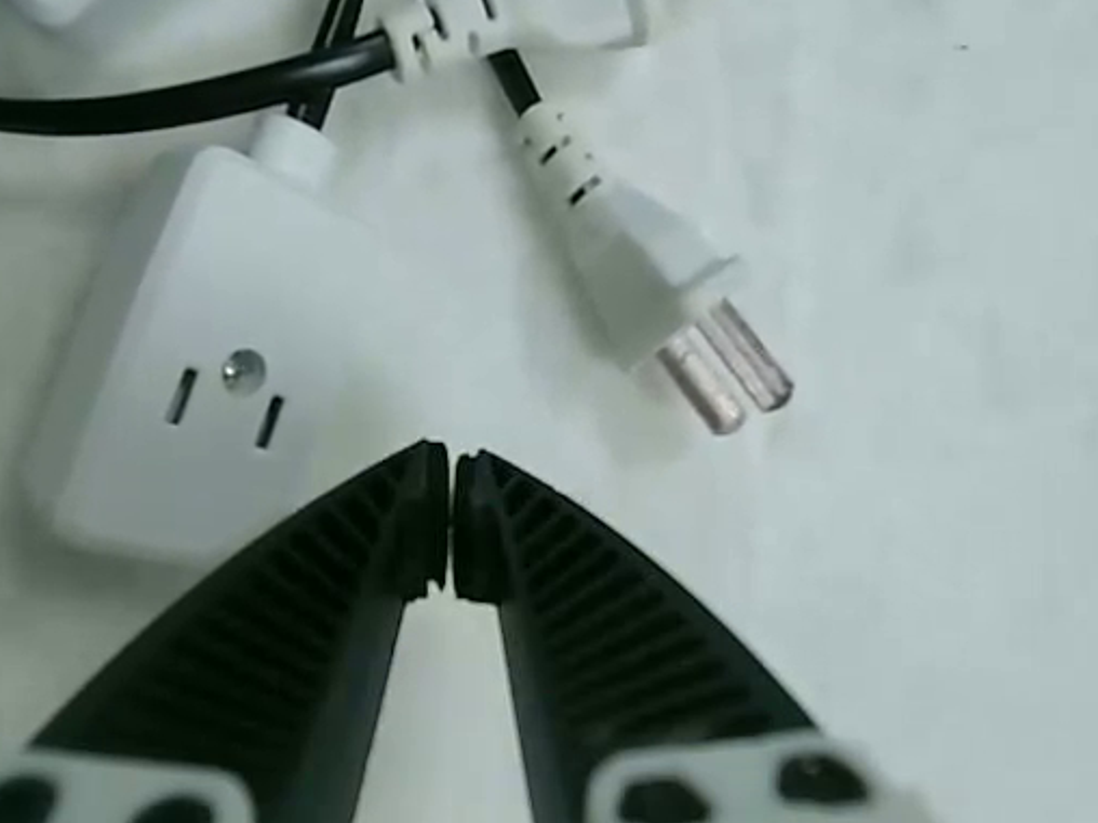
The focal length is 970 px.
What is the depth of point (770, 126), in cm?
14.6
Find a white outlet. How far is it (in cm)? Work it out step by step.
Location: (206, 368)
Edges: (141, 553), (296, 124)
Apparent size = sqrt((296 - 141)^2 + (553 - 124)^2) = 456 px
Real size: about 5.5 cm
Depth = focal length * real size / apparent size = 970 * 5.5 / 456 = 11.7 cm
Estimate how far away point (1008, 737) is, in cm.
15.3
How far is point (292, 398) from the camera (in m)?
0.12
